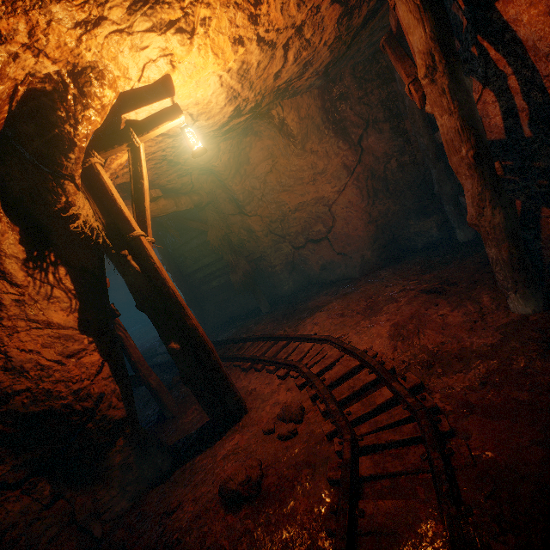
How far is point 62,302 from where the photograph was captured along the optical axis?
10.6 feet

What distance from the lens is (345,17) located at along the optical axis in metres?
4.16

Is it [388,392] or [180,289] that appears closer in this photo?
[388,392]

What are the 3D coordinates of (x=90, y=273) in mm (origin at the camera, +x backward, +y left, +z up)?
(-3613, 2422, 17)

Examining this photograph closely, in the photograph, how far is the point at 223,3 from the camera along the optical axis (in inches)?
114

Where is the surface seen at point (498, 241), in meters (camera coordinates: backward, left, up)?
(-3.09, -2.50, 0.38)

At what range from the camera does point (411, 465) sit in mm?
2191

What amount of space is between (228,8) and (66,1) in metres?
1.57

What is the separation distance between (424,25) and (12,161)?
14.4 ft

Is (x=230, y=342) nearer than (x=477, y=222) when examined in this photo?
No

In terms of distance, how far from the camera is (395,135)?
6359mm

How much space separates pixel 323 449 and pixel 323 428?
21 centimetres

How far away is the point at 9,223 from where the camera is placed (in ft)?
9.70

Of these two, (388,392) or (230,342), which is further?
(230,342)

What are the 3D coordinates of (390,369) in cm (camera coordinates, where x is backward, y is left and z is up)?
(-336, -141, -116)

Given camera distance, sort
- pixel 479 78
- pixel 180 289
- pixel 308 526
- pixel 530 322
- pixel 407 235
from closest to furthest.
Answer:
pixel 308 526 → pixel 530 322 → pixel 479 78 → pixel 407 235 → pixel 180 289

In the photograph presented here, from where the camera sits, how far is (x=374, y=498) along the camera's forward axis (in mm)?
2119

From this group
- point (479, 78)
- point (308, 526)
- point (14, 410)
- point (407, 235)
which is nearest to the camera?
point (308, 526)

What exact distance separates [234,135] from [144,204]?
375cm

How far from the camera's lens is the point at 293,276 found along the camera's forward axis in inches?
353

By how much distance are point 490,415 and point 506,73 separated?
3496mm

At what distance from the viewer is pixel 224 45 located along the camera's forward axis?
131 inches

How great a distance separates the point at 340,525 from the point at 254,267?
7051mm
